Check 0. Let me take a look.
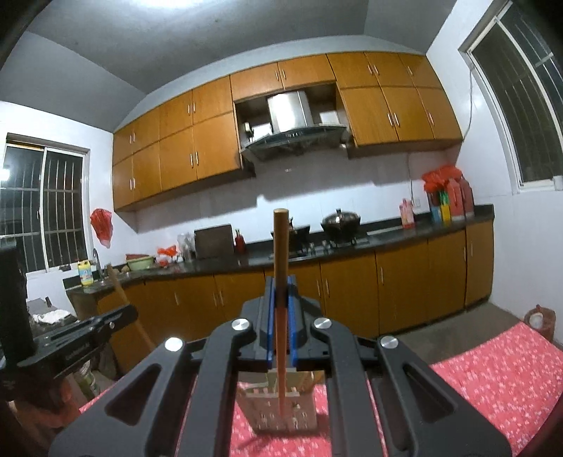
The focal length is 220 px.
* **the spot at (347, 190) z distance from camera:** 1.87 metres
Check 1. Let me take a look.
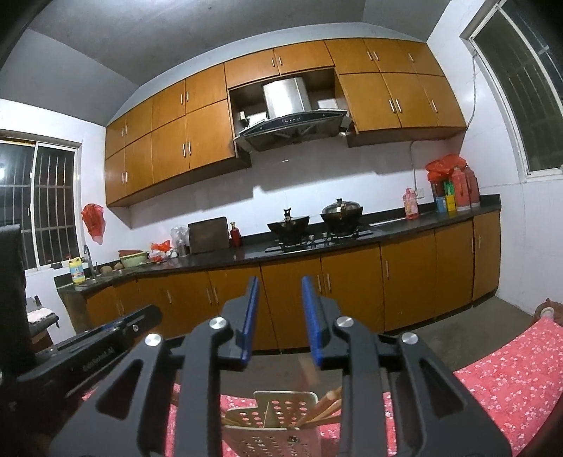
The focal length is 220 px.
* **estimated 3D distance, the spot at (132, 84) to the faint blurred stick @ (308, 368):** 3.12 metres
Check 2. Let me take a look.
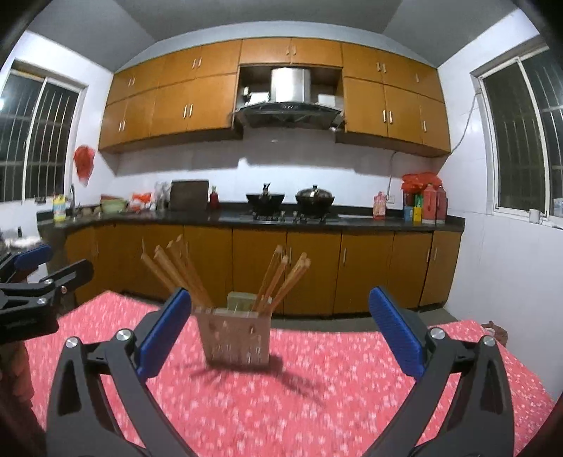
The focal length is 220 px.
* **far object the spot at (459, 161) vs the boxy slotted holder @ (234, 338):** The spot at (459, 161)
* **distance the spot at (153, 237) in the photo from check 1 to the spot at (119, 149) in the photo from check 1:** 1.06 metres
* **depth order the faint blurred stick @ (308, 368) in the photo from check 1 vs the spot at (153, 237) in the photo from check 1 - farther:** The spot at (153, 237) in the photo from check 1
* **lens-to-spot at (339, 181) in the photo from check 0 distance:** 1.88 metres
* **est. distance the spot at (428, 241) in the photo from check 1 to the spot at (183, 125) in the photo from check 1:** 2.07 metres
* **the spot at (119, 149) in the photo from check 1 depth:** 1.70 metres
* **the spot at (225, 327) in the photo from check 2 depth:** 0.33 metres
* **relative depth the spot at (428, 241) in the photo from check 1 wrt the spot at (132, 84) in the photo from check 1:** -0.40 metres
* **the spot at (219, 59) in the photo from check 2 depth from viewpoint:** 1.45 metres
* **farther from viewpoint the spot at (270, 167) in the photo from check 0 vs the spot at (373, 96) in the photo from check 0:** The spot at (270, 167) in the photo from check 0
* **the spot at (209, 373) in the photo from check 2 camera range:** 0.33 metres
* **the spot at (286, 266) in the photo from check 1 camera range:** 1.31 metres
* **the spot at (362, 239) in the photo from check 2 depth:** 1.45 metres
